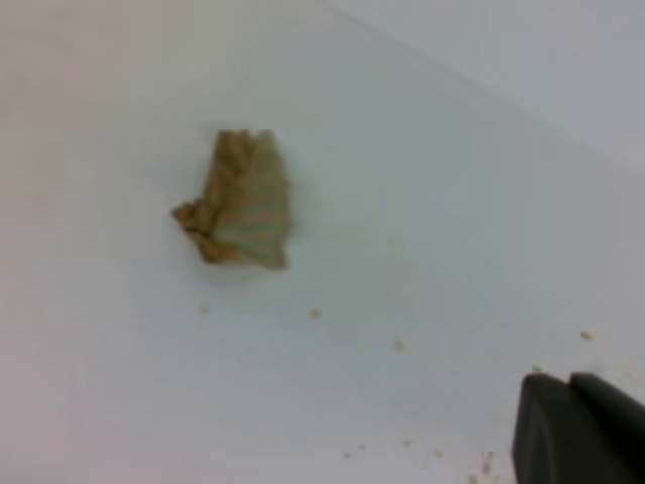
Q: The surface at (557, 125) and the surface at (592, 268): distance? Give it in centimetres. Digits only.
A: 17.7
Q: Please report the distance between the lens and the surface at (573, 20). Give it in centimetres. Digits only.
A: 60.0
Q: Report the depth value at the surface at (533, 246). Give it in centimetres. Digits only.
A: 58.9
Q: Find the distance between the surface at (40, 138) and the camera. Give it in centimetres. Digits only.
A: 42.7
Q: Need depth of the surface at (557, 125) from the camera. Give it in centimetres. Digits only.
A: 68.6
